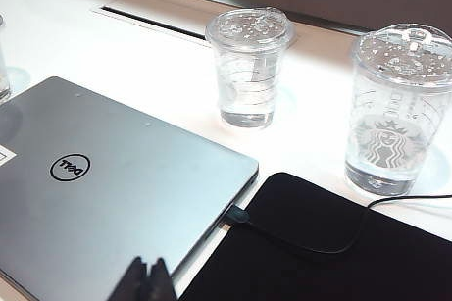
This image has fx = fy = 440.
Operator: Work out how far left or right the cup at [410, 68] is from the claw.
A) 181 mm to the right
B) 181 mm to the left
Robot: A)
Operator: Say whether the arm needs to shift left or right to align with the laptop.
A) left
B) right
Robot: A)
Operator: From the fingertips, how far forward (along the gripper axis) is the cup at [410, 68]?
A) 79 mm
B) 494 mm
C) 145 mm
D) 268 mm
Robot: D)
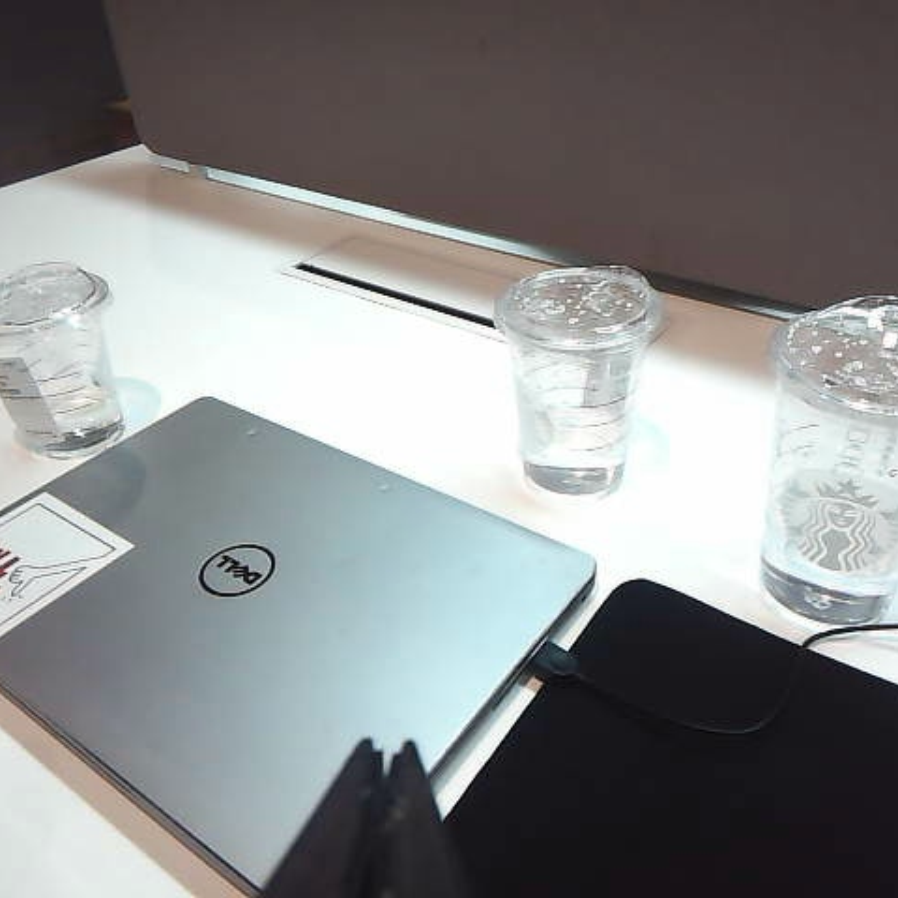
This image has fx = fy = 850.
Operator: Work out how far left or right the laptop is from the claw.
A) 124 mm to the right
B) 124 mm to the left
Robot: B)
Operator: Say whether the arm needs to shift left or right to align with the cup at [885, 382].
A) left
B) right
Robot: B)
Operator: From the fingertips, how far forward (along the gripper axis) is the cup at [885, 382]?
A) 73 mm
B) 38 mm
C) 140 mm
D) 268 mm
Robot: D)
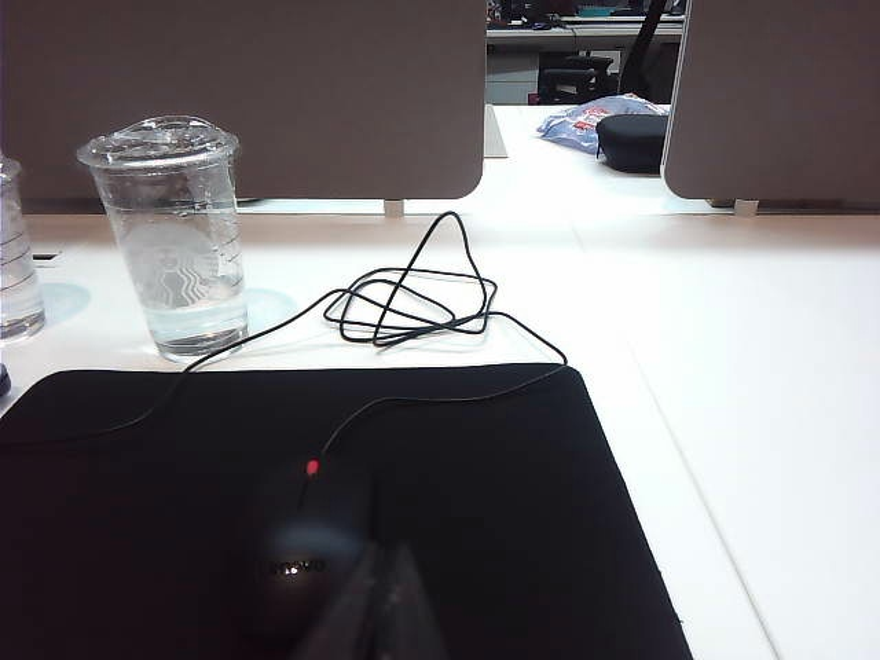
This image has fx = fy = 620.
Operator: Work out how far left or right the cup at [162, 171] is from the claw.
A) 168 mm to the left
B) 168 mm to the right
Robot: A)
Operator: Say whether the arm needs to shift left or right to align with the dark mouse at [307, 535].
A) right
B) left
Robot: B)
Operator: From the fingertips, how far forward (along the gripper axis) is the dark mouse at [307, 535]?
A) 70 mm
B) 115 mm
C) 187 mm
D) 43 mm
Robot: B)
